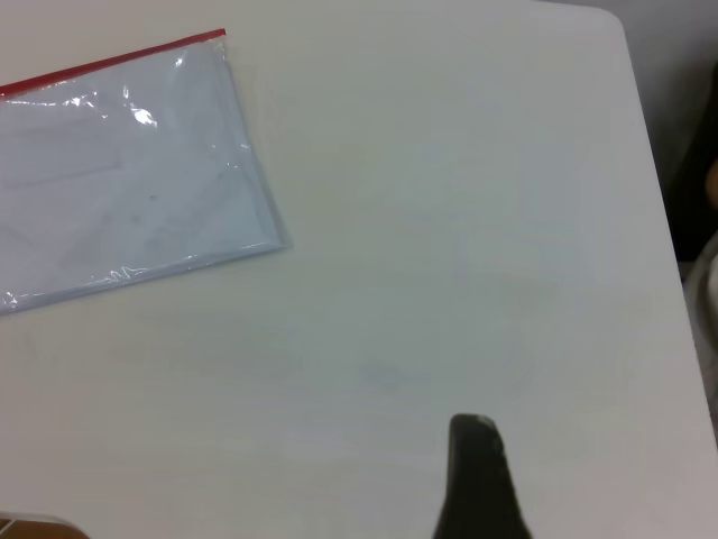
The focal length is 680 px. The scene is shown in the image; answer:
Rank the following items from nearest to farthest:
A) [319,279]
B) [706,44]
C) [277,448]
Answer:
1. [277,448]
2. [319,279]
3. [706,44]

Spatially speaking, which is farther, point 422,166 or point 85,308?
point 422,166

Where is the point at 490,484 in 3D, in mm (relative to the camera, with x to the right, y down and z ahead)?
(20, 30, 99)

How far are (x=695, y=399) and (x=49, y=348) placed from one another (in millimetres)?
472

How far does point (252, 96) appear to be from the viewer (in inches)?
25.02

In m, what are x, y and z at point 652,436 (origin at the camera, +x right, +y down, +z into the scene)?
(0.213, 0.115, 0.490)

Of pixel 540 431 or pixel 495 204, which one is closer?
pixel 540 431

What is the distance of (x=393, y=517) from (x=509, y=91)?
413mm

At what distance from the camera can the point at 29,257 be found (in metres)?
0.53

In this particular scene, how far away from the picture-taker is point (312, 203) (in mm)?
577

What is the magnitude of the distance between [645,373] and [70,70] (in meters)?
0.56

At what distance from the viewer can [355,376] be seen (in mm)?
499

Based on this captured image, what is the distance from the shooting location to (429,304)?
534 mm

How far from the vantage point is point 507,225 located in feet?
1.90

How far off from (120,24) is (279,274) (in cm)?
32.7

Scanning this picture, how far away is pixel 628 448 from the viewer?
19.07 inches

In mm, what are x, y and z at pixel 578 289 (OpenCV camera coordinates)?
(181, 11, 550)

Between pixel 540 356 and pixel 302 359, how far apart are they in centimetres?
17.9

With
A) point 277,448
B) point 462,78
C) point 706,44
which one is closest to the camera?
point 277,448

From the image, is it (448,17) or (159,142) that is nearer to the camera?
(159,142)

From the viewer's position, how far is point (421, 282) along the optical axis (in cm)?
54.4

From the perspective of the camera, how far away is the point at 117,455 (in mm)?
460

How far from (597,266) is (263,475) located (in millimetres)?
313
